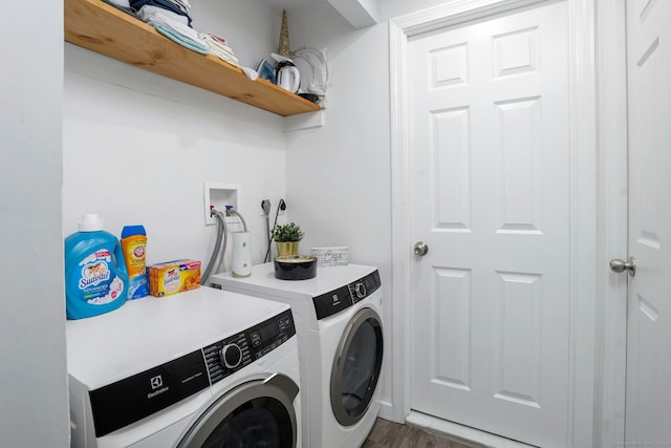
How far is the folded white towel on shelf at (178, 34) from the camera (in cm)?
110.5
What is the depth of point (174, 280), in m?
1.244
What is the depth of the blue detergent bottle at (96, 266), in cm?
103.0
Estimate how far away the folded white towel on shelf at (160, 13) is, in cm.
108.0
